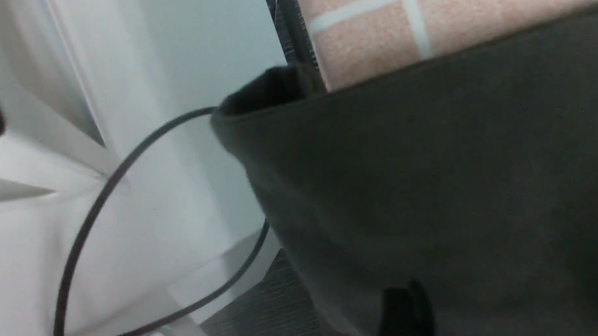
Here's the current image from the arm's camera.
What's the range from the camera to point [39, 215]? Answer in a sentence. It's about 11.2 inches away.
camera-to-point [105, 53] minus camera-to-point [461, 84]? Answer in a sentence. My estimate is 8.6 inches.
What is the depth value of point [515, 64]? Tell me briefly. About 4.6 inches.
